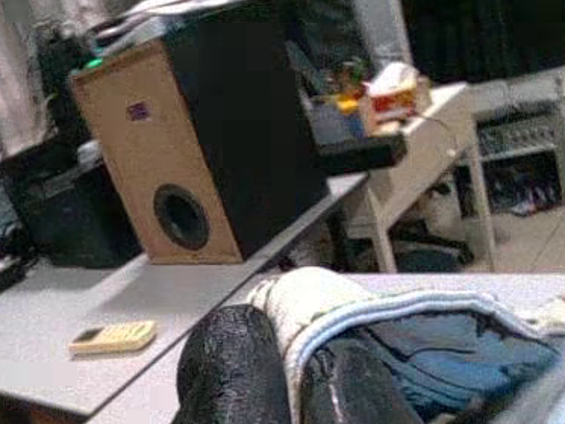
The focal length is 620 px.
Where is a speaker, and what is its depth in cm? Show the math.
Location: (194, 153)
Edges: (165, 34), (260, 248)
Apparent size = √((260 − 165)² + (248 − 34)²) = 234 px
Actual size ≈ 31.7 cm
Distance from the camera = focal length × actual size / apparent size = 620 × 31.7 / 234 = 84.0 cm
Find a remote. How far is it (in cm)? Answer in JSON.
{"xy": [114, 336], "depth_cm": 78.3}
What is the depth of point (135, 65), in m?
0.816
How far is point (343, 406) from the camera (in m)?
0.068
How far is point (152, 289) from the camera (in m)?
0.911
